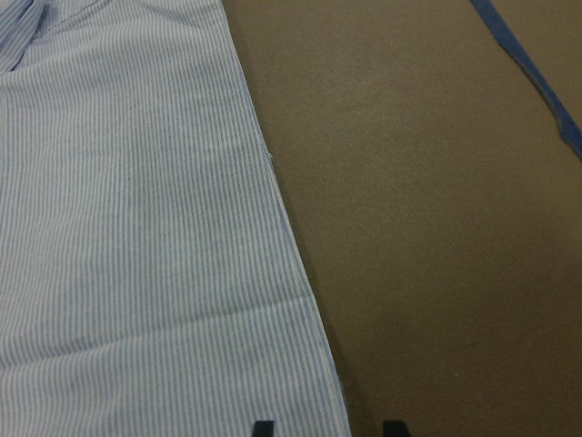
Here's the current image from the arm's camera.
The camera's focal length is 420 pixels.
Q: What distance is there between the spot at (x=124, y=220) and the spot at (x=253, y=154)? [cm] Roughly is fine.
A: That's roughly 7 cm.
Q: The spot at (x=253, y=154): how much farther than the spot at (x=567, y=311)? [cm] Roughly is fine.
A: The spot at (x=253, y=154) is farther by 6 cm.
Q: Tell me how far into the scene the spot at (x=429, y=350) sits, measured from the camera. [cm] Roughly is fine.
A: Roughly 16 cm.
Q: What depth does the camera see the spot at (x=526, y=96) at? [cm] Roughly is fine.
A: Around 21 cm.
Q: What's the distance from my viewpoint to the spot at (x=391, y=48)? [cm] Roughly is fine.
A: 24 cm, roughly.
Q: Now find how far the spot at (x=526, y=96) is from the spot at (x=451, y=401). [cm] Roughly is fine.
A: Roughly 15 cm.
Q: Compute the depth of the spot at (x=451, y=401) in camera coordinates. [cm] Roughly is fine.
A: Roughly 15 cm from the viewpoint.
